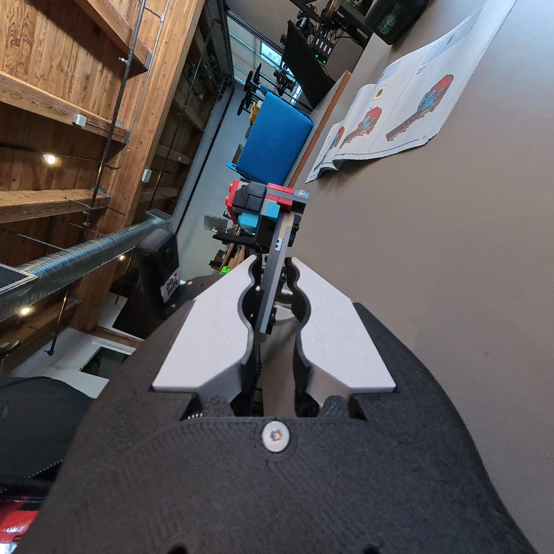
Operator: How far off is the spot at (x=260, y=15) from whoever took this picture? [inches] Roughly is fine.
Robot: 122 in
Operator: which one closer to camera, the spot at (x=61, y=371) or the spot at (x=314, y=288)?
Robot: the spot at (x=314, y=288)
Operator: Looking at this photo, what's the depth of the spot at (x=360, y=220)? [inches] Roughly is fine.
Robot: 9 in
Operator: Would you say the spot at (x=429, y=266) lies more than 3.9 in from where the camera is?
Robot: yes
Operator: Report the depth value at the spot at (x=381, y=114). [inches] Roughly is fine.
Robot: 11 in
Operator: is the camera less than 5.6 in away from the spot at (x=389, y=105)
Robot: no
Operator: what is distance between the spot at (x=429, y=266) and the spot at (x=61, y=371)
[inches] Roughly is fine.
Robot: 227 in
